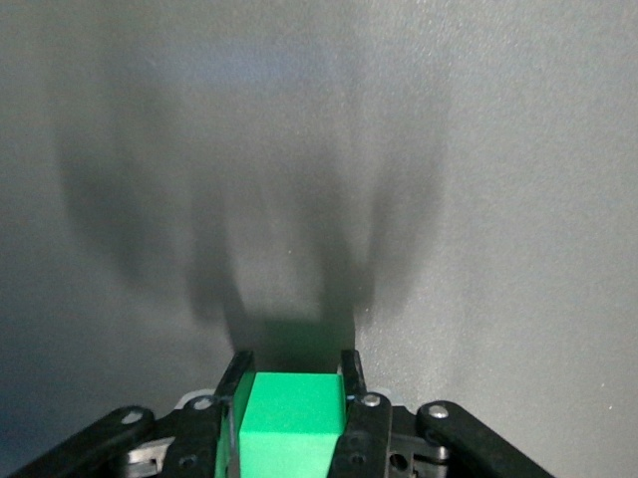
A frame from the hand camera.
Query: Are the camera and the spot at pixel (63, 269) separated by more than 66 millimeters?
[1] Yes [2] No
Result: 1
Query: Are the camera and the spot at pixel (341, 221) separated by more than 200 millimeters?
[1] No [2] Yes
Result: 1
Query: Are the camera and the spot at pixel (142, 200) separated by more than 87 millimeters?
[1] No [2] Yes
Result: 2
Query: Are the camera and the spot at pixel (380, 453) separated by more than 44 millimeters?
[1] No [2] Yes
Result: 2
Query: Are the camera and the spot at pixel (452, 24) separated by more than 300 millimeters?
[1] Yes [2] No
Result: 2
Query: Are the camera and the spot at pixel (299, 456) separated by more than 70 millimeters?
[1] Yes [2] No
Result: 1
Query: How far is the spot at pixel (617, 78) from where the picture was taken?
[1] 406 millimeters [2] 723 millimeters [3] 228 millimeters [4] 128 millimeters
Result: 4
